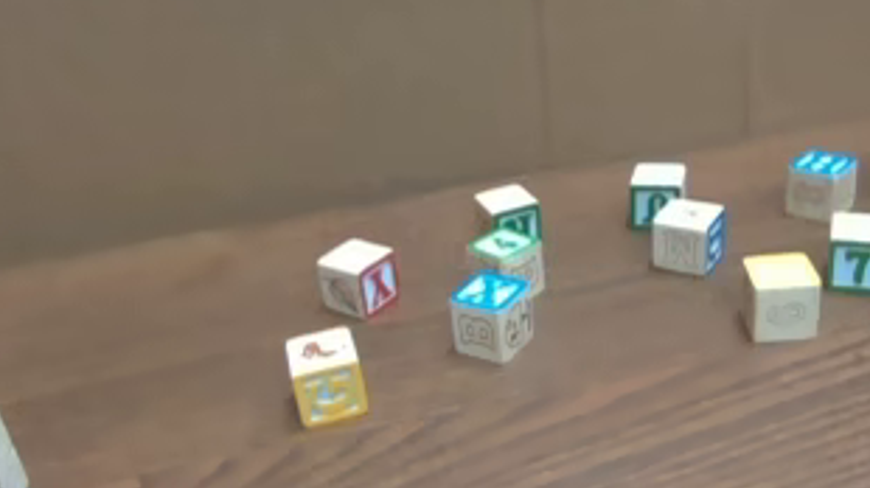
Left or right: which way does the butterfly cube near (688, 220) travel to reach the yellow cube near (321, 354) in this shot?
left
Assess: is the yellow cube near (321, 354) too wide for a finger spread of 0.07 meters?
No.
Does the butterfly cube near (688, 220) come in wider than 0.06 meters?
No.
Does the yellow cube near (321, 354) need to move down or up in the image so that it reaches the butterfly cube near (688, 220)?
up
